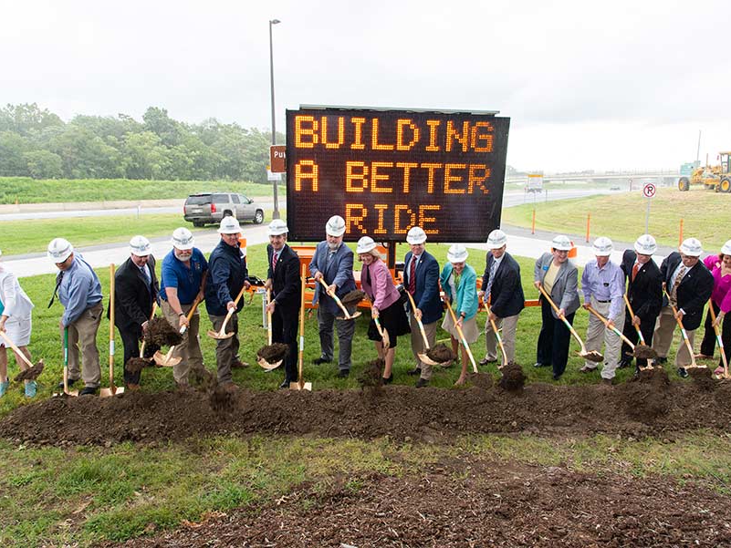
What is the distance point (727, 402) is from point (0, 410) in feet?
25.7

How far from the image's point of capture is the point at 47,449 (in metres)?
5.01

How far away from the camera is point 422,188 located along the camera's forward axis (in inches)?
292

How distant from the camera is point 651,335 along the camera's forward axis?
6.78 m

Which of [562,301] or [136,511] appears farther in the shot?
[562,301]

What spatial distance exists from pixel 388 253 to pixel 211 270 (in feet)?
9.49

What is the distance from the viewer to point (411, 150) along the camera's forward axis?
7286 millimetres

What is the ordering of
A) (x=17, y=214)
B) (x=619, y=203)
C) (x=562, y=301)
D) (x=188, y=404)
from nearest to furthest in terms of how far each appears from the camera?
(x=188, y=404), (x=562, y=301), (x=17, y=214), (x=619, y=203)

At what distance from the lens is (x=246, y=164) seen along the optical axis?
6189 cm

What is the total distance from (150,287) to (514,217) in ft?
99.0

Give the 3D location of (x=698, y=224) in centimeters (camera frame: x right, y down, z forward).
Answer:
(1531, -227, 2486)

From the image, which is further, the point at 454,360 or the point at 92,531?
the point at 454,360

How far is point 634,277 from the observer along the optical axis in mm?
6710

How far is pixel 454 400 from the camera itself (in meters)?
5.76

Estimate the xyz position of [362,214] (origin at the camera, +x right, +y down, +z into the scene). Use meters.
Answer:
(-0.04, -0.81, 7.37)

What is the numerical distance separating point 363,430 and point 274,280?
2.11 meters

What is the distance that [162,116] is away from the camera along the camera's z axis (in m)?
63.1

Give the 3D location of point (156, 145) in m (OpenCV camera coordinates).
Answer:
(-21.98, -13.53, 56.79)

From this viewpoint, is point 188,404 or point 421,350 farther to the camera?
point 421,350

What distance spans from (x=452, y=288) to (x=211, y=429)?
3224 millimetres

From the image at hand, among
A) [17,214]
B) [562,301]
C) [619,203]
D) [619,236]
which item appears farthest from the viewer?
[619,203]

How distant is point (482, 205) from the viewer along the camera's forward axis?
7548 mm

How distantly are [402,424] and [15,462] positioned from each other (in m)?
3.56
